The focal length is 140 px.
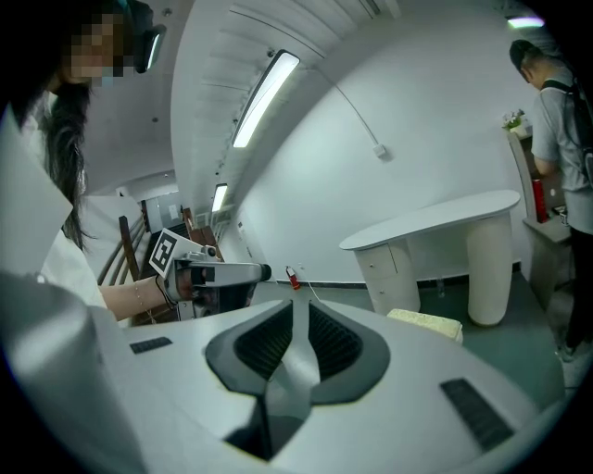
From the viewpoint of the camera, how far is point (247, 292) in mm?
180

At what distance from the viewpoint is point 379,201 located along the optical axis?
42.65 inches

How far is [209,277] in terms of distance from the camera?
152mm

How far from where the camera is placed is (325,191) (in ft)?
4.856

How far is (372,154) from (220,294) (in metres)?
1.385

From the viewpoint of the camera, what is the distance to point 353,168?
120.2 centimetres

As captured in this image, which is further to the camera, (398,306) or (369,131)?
(369,131)

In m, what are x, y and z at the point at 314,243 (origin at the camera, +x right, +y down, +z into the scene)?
(0.209, 0.130, 1.808)

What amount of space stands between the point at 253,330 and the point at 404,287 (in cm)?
103.9

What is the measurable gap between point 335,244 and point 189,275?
1522 millimetres

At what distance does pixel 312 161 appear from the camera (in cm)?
146.9

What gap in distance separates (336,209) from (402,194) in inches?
26.42

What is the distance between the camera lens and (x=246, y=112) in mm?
881

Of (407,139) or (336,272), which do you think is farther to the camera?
(336,272)

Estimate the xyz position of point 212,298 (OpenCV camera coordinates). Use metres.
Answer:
(-0.123, 0.093, 0.171)

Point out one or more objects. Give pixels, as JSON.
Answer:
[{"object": "table", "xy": [435, 214]}]

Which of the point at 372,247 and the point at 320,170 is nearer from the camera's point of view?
the point at 372,247

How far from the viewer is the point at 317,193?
1559mm
